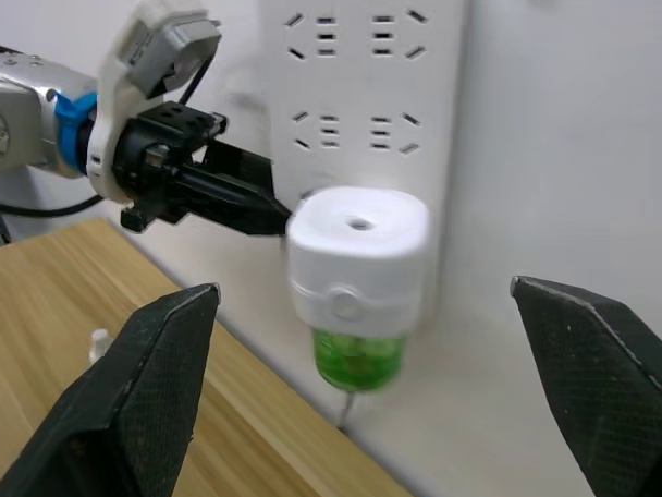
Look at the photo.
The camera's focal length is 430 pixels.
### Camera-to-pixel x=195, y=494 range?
~34.3 cm

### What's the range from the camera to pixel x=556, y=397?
~8.5 cm

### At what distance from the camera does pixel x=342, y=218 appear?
~16.5 cm

